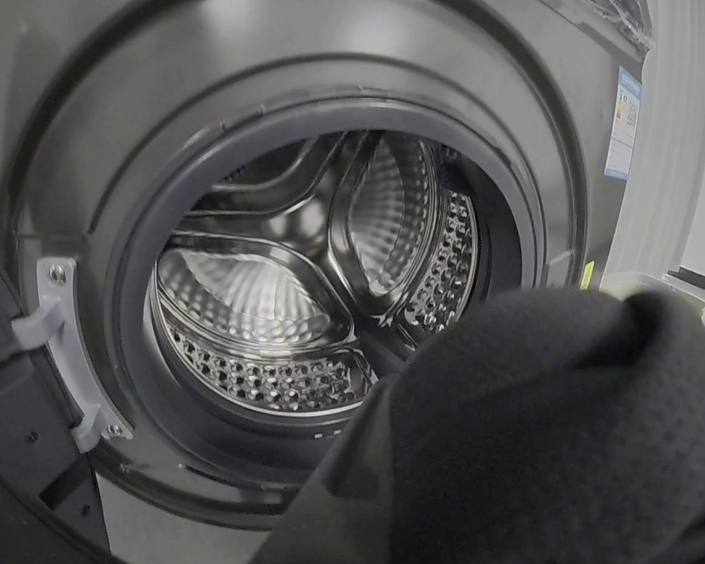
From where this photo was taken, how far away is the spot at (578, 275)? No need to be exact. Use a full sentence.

From where the picture was taken, the spot at (578, 275) is about 11 in away.

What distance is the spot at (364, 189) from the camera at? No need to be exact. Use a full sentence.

The camera is separated from the spot at (364, 189) by 19 in.

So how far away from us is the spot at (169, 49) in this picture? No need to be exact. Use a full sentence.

Relative to the camera, the spot at (169, 49) sits at a depth of 4 in.

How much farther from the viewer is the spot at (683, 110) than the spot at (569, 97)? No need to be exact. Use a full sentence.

The additional distance from the camera to the spot at (683, 110), beyond the spot at (569, 97), is 27 in.

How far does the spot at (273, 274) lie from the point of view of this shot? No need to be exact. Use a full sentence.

Measured from the camera, the spot at (273, 274) is 20 in away.

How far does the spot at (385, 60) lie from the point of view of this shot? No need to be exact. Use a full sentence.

In this image, the depth of the spot at (385, 60) is roughly 6 in.

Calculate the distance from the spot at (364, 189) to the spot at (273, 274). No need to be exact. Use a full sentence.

A straight line from the spot at (364, 189) to the spot at (273, 274) would be 8 in long.

